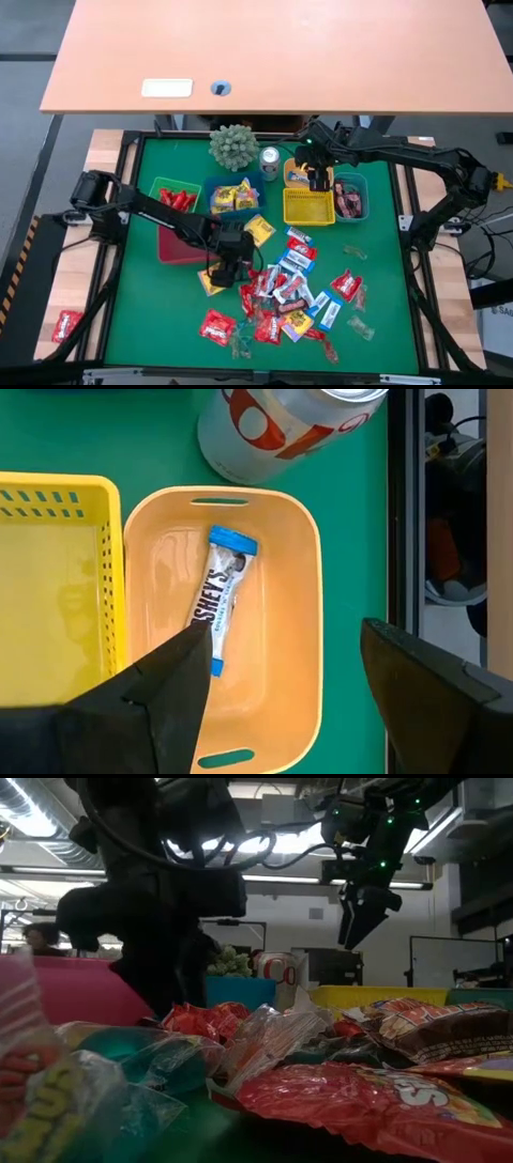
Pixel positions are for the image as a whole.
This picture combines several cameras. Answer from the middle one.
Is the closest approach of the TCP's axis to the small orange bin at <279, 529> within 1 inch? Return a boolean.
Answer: true
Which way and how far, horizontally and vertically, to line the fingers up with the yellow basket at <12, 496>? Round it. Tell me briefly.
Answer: Approximately 5 inches to the left and 1 inch up.
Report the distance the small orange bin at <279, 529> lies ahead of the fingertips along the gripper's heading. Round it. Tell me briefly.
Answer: 5 inches along the approach axis.
